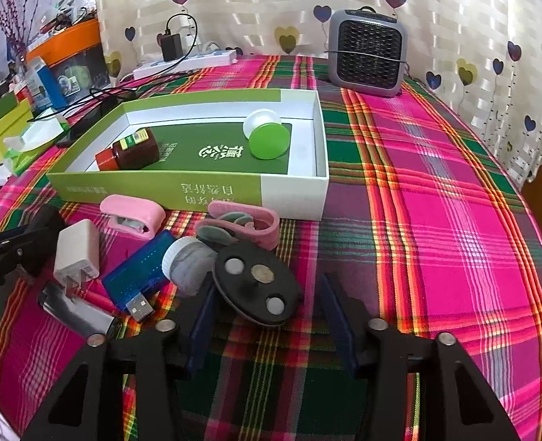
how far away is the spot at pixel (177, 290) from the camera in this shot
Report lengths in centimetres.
12.4 cm.
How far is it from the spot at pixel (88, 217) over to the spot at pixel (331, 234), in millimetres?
189 mm.
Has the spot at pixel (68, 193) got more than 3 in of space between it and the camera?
Yes.
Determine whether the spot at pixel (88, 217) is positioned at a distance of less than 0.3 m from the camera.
Yes.
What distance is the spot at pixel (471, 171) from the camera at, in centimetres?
19.3 cm.
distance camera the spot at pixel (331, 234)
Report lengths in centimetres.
14.8 cm.
